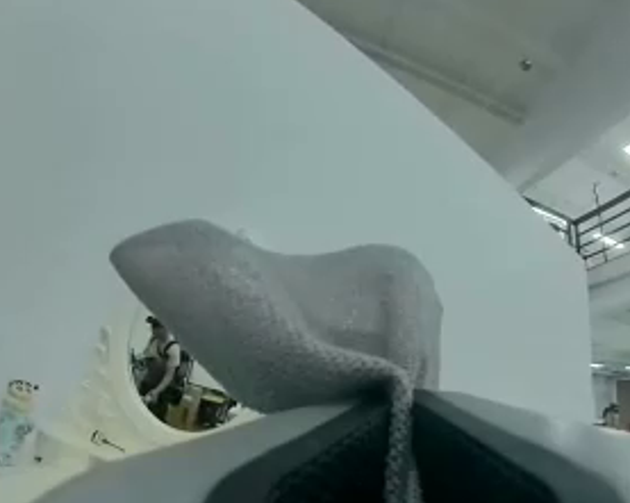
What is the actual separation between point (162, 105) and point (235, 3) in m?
0.82

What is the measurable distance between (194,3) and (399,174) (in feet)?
4.72

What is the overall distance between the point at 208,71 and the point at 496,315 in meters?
1.72

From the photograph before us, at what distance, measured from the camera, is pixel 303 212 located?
1.34 meters

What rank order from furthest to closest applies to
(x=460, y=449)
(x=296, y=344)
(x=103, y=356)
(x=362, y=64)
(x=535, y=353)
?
(x=362, y=64), (x=535, y=353), (x=103, y=356), (x=296, y=344), (x=460, y=449)

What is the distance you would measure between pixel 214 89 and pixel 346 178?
2.334ft

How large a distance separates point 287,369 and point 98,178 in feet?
4.60

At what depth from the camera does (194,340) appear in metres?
0.12

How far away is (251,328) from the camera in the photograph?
4.37 inches

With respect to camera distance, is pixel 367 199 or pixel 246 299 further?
pixel 367 199

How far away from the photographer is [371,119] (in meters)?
1.58

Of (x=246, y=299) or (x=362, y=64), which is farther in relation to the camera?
(x=362, y=64)

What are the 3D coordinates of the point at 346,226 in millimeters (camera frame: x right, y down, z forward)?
(125, -100, 1361)

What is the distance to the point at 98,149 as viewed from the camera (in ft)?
4.09

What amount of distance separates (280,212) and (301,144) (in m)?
0.34

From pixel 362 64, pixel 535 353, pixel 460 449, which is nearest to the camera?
pixel 460 449

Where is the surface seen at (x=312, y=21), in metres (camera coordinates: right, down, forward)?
(-0.057, -1.299, 1.733)

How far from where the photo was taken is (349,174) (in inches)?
56.97

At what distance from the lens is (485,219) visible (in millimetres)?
1532

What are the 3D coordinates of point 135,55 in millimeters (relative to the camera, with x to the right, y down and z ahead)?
(-860, -874, 1411)

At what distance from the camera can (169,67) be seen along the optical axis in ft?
4.69

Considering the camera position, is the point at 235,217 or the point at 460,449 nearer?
the point at 460,449

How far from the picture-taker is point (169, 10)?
154.1 cm
